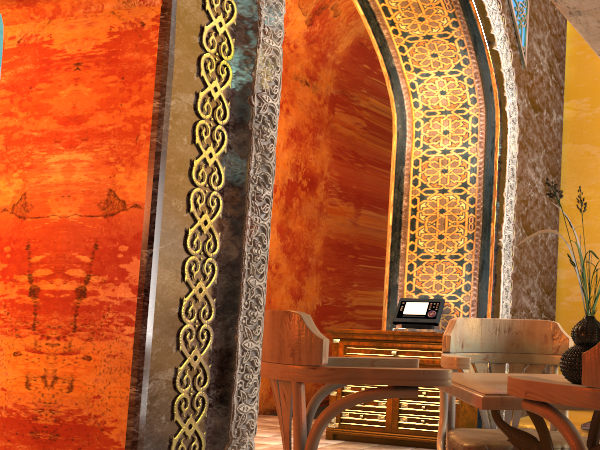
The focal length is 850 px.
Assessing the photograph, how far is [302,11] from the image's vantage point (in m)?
10.5

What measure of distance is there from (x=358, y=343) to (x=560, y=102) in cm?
385

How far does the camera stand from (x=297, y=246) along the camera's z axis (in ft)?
35.6

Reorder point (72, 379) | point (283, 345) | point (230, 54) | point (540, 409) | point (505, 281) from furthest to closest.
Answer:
point (505, 281)
point (230, 54)
point (72, 379)
point (283, 345)
point (540, 409)

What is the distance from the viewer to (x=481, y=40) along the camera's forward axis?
7.70 meters

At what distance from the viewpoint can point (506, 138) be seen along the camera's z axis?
26.6 ft

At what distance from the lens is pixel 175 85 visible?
4.37 m

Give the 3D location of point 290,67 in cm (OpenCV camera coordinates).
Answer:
(-11, -192, 1073)

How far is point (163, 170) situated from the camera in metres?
4.30

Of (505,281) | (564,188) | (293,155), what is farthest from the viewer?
(293,155)

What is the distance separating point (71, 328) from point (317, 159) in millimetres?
7037

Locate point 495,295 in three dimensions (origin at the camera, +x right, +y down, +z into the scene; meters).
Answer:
(1.85, 0.67, 7.87)

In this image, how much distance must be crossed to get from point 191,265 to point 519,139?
4935 millimetres

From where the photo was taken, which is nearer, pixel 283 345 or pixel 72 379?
pixel 283 345

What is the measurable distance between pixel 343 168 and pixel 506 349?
7.90m

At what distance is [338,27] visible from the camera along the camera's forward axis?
1111 cm

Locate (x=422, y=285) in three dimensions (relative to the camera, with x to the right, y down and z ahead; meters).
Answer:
(1.20, 0.59, 8.21)

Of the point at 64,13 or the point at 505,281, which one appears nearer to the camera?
the point at 64,13

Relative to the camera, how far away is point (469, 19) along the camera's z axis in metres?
7.60

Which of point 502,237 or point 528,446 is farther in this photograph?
point 502,237

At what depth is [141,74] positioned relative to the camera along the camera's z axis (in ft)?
14.4

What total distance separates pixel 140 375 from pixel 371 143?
8.58 meters

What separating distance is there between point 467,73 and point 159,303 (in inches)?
184
